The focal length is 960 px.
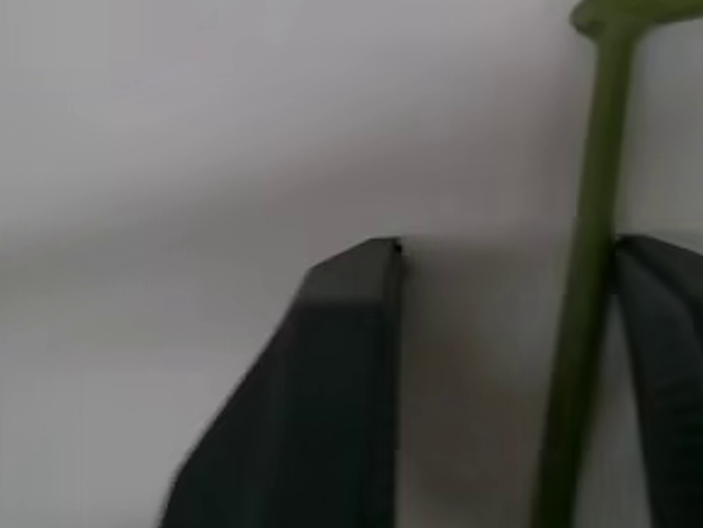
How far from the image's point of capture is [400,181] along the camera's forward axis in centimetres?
10.2

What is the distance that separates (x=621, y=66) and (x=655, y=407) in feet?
0.127

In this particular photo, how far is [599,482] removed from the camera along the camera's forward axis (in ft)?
0.315

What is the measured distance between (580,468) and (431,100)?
4.1 centimetres

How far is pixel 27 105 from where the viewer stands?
0.107 m

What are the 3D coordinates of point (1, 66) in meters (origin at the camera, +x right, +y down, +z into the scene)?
(-0.039, -0.022, 0.108)

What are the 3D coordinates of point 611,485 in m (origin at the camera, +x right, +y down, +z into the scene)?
(0.026, 0.022, 0.096)

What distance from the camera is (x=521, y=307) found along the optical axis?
3.90 inches

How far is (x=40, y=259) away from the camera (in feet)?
0.344

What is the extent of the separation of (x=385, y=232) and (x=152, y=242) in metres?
0.025

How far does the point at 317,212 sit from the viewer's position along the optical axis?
10.3 centimetres

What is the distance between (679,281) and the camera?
0.080 meters

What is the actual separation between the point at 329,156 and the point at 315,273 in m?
0.023

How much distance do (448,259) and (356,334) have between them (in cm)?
2.8

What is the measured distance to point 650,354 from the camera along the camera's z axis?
8.0 centimetres

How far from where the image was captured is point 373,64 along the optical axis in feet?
0.340

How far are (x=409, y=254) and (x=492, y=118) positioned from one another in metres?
0.017

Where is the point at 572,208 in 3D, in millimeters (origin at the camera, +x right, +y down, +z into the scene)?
(23, -6, 100)
